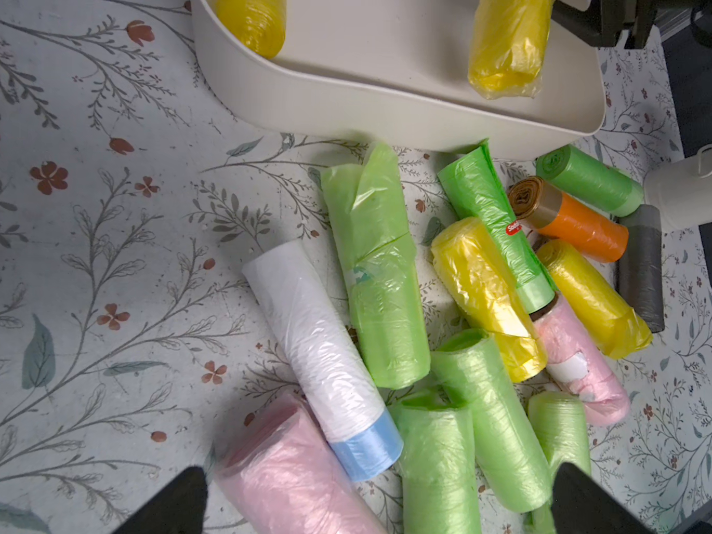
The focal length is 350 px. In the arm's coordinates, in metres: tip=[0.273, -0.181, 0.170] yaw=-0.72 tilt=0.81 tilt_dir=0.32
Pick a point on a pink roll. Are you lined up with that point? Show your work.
Pink roll: at (281, 478)
Where the gripper would land if lowered vertically: (277, 420)
Error right in the image ≈ 0.002 m
Error up in the image ≈ -0.027 m
Image right, in the arm's axes = (cos(yaw), sin(yaw)) = (cos(-0.72), sin(-0.72)) = (0.752, -0.659)
Image up, in the arm's axes = (-sin(yaw), cos(yaw)) = (0.659, 0.752)
Move = error right * image right + error up * image up = 0.002 * (0.752, -0.659) + (-0.027) * (0.659, 0.752) = (-0.016, -0.022) m
Goal = tip + move = (0.273, -0.181) + (-0.016, -0.022) = (0.257, -0.203) m
Distance to move = sqrt((-0.016)^2 + (-0.022)^2) = 0.027 m
Lined up (within 0.02 m)? 0.027 >= 0.02, so no
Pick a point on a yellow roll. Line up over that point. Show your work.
Yellow roll: at (469, 264)
Where the gripper would land if lowered vertically: (277, 420)
Error right in the image ≈ 0.142 m
Error up in the image ≈ 0.102 m
Image right, in the arm's axes = (cos(yaw), sin(yaw)) = (cos(-0.72), sin(-0.72)) = (0.752, -0.659)
Image up, in the arm's axes = (-sin(yaw), cos(yaw)) = (0.659, 0.752)
Move = error right * image right + error up * image up = 0.142 * (0.752, -0.659) + 0.102 * (0.659, 0.752) = (0.174, -0.017) m
Goal = tip + move = (0.273, -0.181) + (0.174, -0.017) = (0.447, -0.198) m
Distance to move = sqrt(0.174^2 + (-0.017)^2) = 0.175 m
Lined up to begin with (within 0.02 m)? 0.175 >= 0.02, so no
